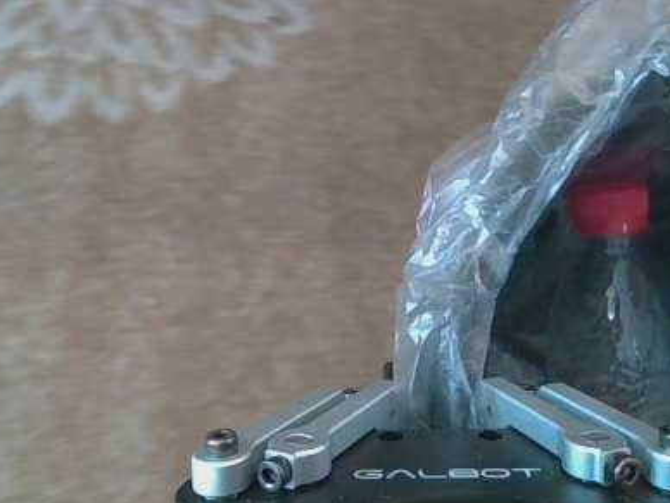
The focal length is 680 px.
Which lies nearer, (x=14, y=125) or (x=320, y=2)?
(x=14, y=125)

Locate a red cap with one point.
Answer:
[612,208]

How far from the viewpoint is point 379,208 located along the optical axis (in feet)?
1.886

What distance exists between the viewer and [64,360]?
0.492 meters

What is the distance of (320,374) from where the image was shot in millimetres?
517

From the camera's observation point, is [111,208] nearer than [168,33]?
Yes

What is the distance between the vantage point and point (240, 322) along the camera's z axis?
522mm

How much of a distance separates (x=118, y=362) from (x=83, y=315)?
43 millimetres

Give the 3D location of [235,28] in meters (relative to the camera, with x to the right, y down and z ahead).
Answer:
(-0.090, -0.203, 0.618)

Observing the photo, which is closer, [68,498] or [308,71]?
[68,498]

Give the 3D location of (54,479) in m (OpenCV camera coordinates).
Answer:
(-0.182, 0.148, 0.465)

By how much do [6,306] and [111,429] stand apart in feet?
0.380

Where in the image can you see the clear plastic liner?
(560, 104)

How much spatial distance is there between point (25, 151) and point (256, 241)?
0.192 meters

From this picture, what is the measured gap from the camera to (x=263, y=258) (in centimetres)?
54.3

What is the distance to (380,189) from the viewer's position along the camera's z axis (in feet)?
1.907

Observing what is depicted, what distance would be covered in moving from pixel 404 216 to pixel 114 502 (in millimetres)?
300

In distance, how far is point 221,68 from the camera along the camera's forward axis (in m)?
0.600

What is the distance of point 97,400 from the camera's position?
486 millimetres
